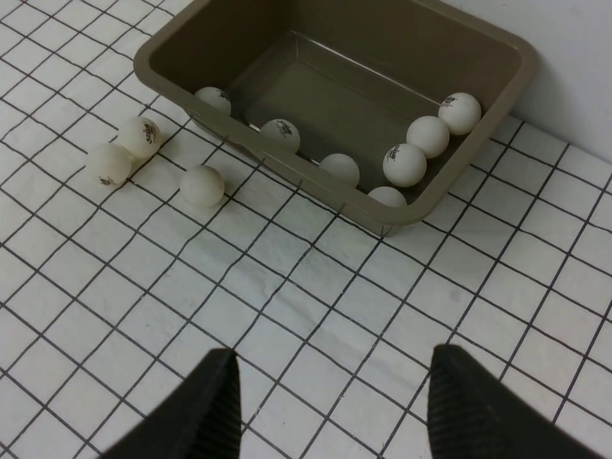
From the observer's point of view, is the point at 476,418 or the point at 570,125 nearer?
the point at 476,418

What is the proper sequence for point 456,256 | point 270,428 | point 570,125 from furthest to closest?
point 570,125
point 456,256
point 270,428

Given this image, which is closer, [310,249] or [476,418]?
[476,418]

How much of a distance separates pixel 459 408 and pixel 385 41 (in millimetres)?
549

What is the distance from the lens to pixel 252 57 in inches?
24.89

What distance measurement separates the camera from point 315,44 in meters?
0.65

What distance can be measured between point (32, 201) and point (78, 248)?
78mm

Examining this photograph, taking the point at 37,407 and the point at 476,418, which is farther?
the point at 37,407

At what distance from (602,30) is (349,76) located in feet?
0.82

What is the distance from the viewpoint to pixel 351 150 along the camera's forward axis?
0.58 m

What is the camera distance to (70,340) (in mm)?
497

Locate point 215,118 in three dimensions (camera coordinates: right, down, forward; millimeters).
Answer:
(-77, -94, 497)

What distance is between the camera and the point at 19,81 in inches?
26.07

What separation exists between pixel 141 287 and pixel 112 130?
0.19 meters

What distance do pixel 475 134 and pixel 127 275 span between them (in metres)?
0.33

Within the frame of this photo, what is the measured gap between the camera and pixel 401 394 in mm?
457

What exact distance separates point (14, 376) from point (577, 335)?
1.532 feet

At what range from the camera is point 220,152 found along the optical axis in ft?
1.94

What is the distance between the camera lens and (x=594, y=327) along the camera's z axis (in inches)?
18.78

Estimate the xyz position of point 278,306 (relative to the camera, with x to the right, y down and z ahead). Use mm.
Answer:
(-24, 67, 502)

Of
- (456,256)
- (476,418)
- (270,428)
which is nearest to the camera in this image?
(476,418)

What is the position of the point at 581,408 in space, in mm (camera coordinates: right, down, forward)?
(214, 139, 445)

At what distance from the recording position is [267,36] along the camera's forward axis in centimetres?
63.8
